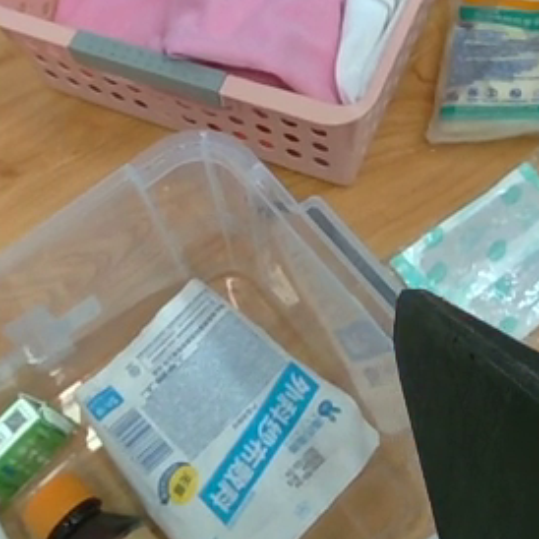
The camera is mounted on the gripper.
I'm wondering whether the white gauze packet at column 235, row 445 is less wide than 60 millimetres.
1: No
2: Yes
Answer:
1
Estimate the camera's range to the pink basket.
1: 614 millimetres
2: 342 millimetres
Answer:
2
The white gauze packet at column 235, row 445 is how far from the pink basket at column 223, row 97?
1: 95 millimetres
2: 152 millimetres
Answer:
2
